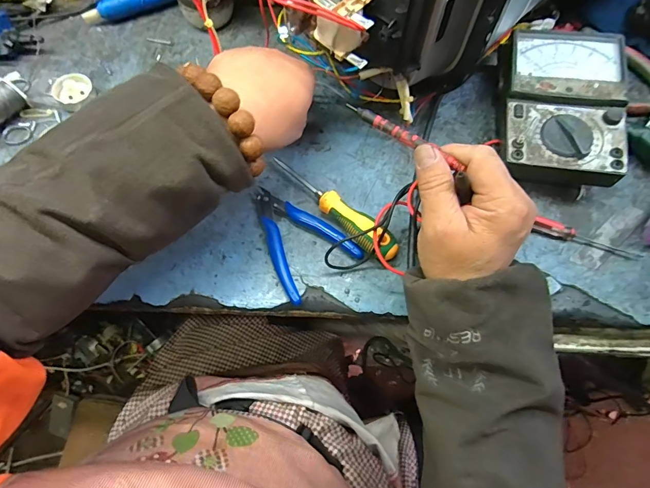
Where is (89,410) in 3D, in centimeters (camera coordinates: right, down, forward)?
(-38.3, 27.1, 64.9)

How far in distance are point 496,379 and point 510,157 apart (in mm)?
213

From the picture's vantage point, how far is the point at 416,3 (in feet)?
0.950

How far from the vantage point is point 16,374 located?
0.846ft

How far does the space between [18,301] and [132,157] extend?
11.1 cm

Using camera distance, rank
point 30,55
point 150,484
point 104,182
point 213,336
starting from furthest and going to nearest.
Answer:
point 213,336
point 30,55
point 104,182
point 150,484

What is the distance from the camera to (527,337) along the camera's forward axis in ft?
0.979

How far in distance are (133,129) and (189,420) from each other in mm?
248

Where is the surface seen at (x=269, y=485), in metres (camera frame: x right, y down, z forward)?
(-0.042, 0.182, 0.301)

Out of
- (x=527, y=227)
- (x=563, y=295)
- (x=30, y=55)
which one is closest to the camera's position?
(x=527, y=227)

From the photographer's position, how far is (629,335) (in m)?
0.394

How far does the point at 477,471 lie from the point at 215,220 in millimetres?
308

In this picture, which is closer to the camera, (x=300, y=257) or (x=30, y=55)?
(x=300, y=257)

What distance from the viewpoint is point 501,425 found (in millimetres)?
285

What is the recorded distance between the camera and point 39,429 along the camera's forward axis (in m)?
1.068

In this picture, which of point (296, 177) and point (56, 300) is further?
point (296, 177)

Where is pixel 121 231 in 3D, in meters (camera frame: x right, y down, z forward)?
(-0.133, -0.008, 0.260)

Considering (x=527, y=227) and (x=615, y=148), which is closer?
(x=527, y=227)

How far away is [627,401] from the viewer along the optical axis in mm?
1079

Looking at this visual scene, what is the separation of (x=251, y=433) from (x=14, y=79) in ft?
1.550

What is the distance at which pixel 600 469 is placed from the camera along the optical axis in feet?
3.522

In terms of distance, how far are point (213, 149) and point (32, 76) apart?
0.355 m

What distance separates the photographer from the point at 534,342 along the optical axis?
1.000ft
